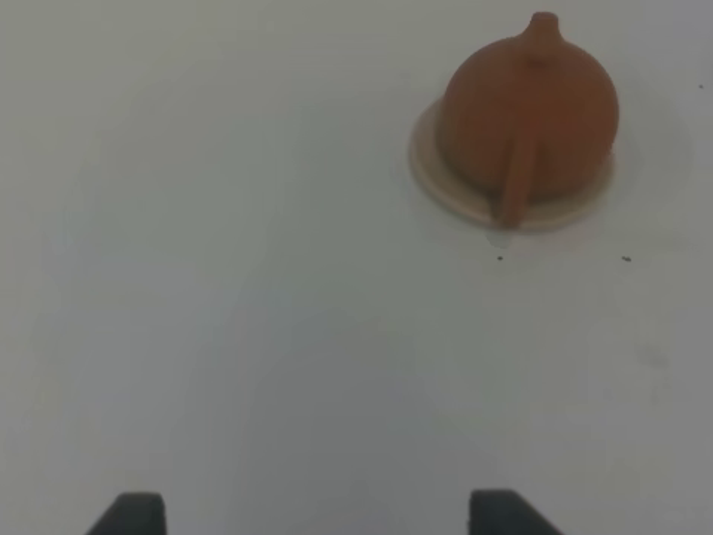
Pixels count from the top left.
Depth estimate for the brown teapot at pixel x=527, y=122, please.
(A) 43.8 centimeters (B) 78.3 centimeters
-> A
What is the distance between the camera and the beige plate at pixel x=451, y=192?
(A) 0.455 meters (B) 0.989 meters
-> A
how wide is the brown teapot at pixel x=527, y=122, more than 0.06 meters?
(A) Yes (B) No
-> A
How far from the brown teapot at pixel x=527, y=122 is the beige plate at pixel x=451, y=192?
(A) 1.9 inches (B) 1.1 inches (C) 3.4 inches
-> A
